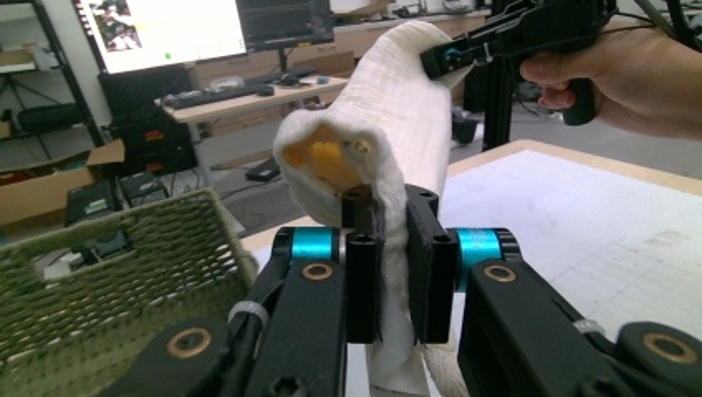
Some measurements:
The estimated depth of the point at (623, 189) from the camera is 53 cm.
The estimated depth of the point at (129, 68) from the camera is 152 cm.
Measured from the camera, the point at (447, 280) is 8 cm away.
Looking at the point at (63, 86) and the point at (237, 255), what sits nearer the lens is the point at (237, 255).
